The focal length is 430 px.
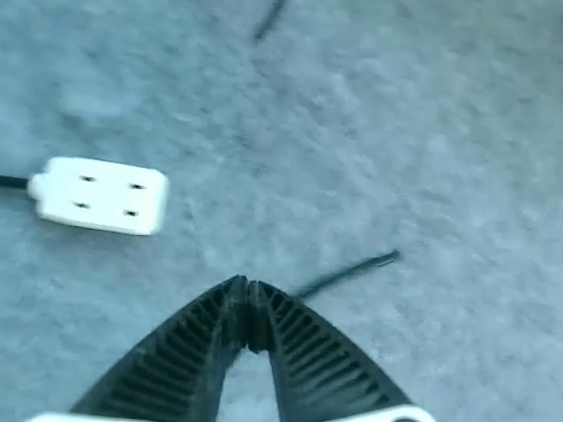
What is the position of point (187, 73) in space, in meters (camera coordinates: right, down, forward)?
(-0.046, -0.067, 0.212)

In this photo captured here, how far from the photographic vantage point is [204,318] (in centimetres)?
10.9

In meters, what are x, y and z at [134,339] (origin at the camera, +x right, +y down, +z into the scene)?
(-0.070, 0.061, 0.205)

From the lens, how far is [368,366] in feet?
0.300

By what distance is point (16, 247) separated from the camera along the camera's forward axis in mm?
200

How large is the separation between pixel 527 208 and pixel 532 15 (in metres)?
0.107

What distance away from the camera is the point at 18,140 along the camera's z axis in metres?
0.201

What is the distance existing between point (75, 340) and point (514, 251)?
22.8 cm

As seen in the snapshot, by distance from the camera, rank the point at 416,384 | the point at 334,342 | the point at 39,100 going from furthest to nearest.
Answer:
the point at 416,384, the point at 39,100, the point at 334,342

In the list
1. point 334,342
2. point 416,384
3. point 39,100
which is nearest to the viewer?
point 334,342

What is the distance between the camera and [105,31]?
20.7 centimetres

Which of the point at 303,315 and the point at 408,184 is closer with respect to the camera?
the point at 303,315

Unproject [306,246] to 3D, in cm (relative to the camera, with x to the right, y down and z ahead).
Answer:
(1.3, 1.8, 21.7)

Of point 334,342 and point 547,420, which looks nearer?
point 334,342

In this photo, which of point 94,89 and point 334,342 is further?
point 94,89

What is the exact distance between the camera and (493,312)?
23.0cm

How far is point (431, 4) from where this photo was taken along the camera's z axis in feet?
0.754

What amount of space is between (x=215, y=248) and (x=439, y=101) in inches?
5.55

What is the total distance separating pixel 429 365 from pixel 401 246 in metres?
0.064

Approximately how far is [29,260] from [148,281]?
54 mm

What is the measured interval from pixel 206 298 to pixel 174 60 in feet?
0.460

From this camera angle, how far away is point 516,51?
236 millimetres

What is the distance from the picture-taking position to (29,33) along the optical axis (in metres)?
0.203
